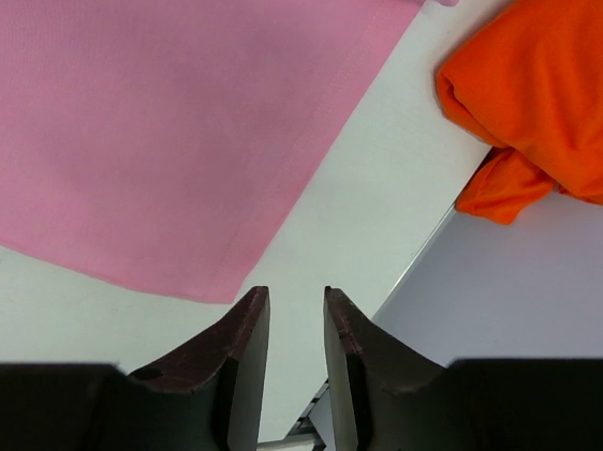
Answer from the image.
### If you want to line up with the pink hem located at (178, 291), is it a left or a right move? Format: JSON
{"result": "left"}

### Tell me the along-axis distance from the gripper's tips to the pink hem located at (178, 291). In metres, please. Format: JSON
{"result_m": 0.053}

